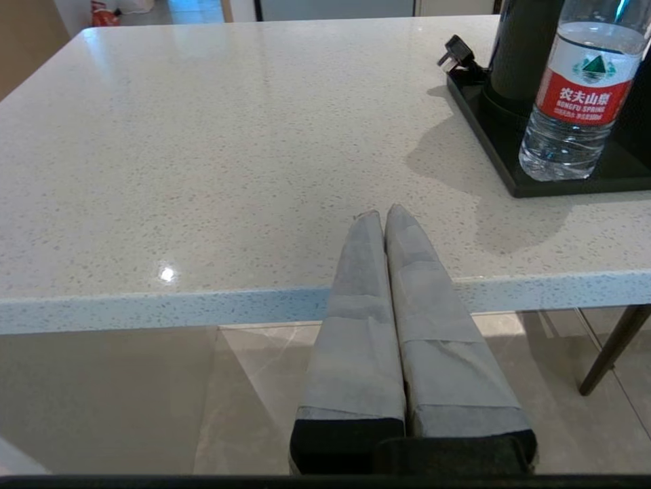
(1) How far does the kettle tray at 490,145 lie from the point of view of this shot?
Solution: 388 millimeters.
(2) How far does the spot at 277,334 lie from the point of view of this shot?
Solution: 1358 millimeters.
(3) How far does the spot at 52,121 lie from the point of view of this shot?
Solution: 466 millimeters.
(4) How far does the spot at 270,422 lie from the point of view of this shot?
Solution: 1166 millimeters.
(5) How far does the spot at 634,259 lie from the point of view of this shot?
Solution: 300 millimeters.
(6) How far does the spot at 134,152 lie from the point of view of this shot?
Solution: 423 millimeters.
